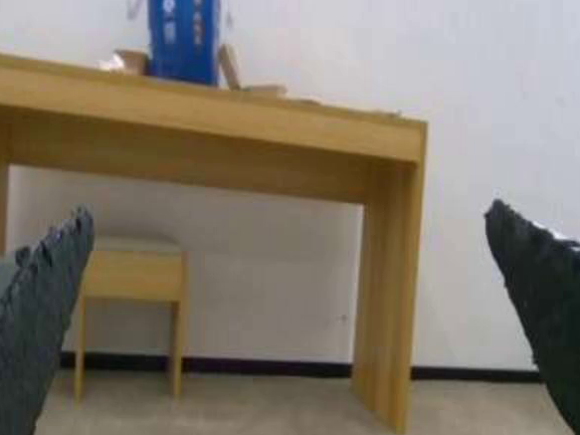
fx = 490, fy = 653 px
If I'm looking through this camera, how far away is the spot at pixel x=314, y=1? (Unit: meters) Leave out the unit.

1.939

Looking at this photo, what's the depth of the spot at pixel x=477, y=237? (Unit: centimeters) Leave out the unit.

214.9

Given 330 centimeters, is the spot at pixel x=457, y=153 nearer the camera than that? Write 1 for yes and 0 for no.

1

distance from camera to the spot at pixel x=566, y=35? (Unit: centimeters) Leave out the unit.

222.9

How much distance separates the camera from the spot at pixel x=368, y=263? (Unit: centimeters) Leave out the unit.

185.8

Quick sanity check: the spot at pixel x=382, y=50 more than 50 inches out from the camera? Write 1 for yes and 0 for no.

1

